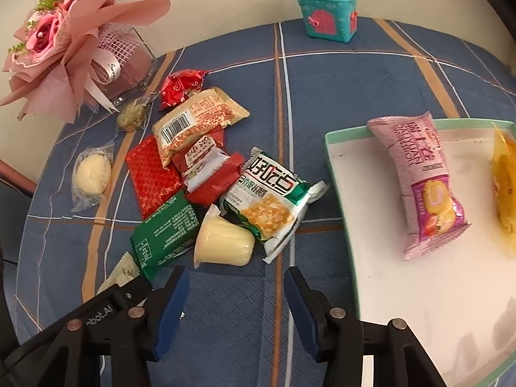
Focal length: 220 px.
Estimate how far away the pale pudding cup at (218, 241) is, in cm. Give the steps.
True span ≈ 4.0 cm
Opposite edges: (198, 234), (252, 253)
Apparent span = √((252 - 198)² + (253 - 234)²) = 57 px
Depth = focal length · true span / apparent span = 220 · 4.0 / 57 = 15.4 cm
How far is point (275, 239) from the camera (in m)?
0.141
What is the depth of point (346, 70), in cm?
19.7
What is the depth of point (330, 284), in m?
0.140
